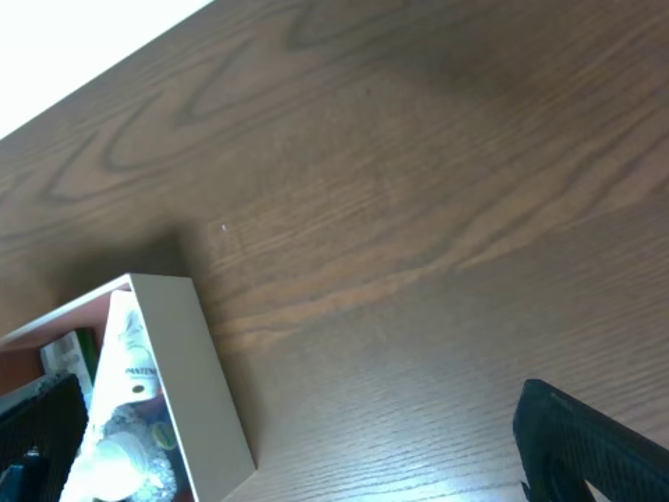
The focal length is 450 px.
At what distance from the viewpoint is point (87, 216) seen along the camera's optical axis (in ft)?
1.551

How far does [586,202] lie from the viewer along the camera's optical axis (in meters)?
0.352

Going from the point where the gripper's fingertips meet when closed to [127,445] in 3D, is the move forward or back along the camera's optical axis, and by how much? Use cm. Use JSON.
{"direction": "forward", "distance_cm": 20.9}

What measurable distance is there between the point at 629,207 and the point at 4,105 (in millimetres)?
612

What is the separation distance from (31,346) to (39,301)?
70mm

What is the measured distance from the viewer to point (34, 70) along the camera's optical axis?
44.4 centimetres

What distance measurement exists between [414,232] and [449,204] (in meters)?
0.035

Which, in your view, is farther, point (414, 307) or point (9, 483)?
point (414, 307)

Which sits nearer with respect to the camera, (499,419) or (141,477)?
(141,477)

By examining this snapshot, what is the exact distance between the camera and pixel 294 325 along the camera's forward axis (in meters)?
0.400

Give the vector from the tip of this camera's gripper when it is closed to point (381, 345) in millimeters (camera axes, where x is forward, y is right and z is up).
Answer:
(286, 47, -43)

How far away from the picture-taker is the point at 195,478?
31.6 cm

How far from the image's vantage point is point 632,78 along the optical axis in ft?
1.155

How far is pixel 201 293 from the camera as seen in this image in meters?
0.428

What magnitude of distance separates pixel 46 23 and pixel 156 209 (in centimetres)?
20.2

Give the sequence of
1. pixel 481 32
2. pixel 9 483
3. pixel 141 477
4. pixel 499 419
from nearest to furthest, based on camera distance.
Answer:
pixel 9 483 < pixel 141 477 < pixel 499 419 < pixel 481 32

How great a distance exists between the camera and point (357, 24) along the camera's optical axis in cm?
41.2

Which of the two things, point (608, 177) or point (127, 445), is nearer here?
point (127, 445)

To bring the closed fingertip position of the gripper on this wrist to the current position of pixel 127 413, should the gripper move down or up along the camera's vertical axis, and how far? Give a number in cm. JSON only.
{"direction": "down", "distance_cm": 9.0}

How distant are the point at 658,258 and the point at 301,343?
273 mm

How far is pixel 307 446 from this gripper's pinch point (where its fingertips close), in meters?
0.322

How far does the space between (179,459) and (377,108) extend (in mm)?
327

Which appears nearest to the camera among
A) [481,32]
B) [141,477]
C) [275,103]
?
[141,477]

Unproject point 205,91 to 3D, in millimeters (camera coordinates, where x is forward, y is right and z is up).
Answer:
(448, -132, 162)

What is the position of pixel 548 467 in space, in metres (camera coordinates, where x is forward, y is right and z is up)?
(0.087, 0.039, -0.040)

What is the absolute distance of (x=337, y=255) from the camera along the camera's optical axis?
397 millimetres

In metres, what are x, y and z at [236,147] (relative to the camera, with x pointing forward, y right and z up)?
(0.433, -0.096, 0.101)
